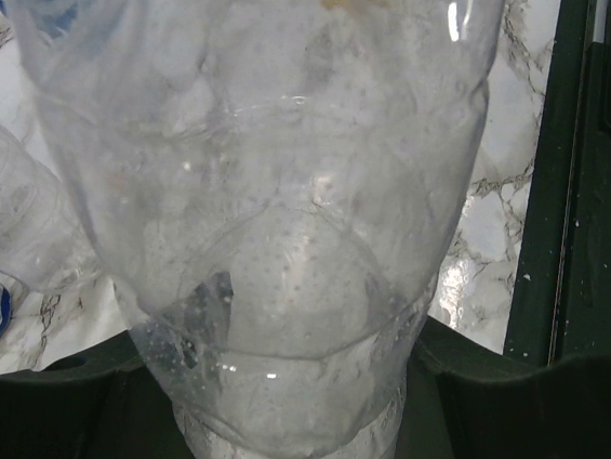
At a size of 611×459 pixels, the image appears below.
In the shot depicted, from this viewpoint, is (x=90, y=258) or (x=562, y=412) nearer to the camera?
(x=562, y=412)

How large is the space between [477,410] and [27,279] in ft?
0.938

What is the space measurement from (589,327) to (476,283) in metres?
0.084

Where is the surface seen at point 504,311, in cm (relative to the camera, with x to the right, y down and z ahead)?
(14.1, 5.8, 29.4)

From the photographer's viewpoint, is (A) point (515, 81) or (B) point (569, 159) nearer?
(B) point (569, 159)

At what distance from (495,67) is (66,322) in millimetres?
413

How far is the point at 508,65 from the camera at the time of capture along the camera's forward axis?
38.8 centimetres

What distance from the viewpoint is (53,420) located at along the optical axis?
5.3cm

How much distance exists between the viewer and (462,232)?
0.319 meters

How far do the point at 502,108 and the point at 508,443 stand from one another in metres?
0.375

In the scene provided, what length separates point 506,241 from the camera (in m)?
0.316

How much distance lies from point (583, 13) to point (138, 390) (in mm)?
529

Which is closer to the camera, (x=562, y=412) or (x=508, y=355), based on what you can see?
(x=562, y=412)

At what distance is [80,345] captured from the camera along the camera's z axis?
28.7 cm

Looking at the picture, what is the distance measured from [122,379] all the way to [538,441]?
6.1cm

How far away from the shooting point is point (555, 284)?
1.010ft

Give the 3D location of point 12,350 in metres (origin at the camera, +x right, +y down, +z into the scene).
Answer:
(-0.197, 0.081, 0.286)

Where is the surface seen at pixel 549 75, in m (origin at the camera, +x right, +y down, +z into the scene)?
(0.229, -0.144, 0.387)

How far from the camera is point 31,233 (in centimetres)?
23.1

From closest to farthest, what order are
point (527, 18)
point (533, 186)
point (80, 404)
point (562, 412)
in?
1. point (562, 412)
2. point (80, 404)
3. point (533, 186)
4. point (527, 18)

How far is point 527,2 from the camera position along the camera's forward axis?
0.423 meters

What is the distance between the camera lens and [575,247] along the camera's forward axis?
12.44 inches

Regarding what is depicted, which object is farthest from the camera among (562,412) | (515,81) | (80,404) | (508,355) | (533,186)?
(515,81)
